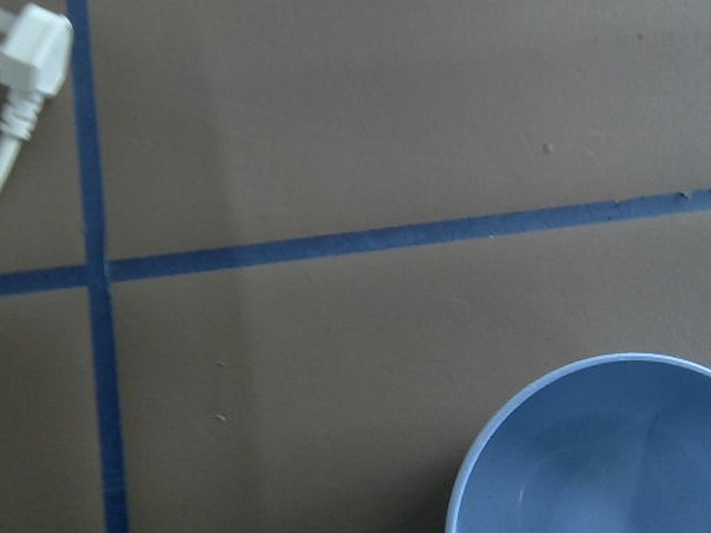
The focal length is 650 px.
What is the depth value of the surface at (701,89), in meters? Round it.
0.30 m.

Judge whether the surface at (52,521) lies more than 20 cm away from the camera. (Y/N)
Y.

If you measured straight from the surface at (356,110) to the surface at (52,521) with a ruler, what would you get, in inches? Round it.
9 in.

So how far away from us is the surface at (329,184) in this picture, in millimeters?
295 mm.

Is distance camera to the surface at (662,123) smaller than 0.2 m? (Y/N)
N.

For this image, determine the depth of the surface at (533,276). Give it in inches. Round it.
11 in.

